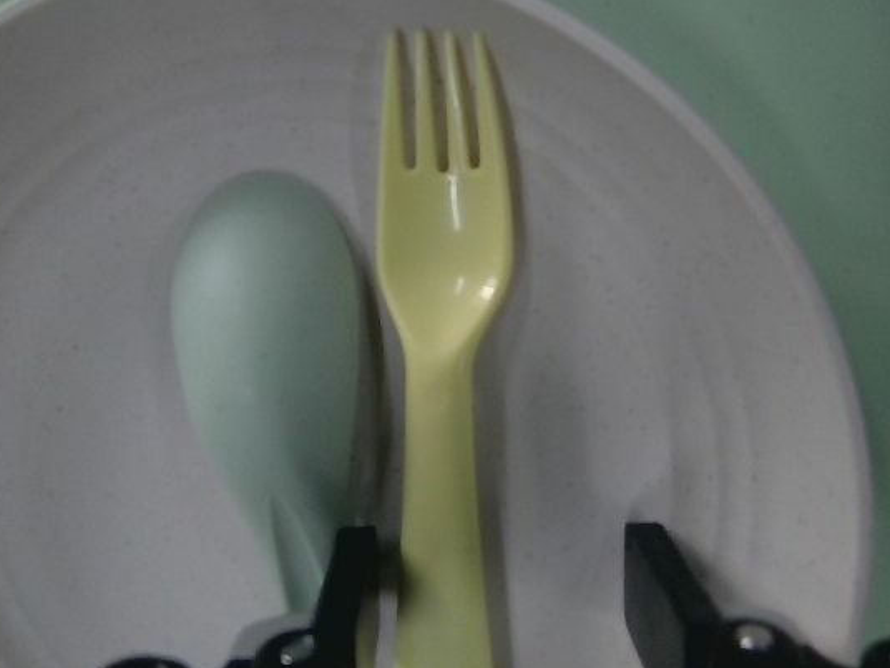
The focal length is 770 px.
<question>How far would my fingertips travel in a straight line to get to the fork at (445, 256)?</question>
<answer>About 7 centimetres.</answer>
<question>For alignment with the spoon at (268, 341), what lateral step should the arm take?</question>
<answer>It comes to 4 centimetres to the left.</answer>
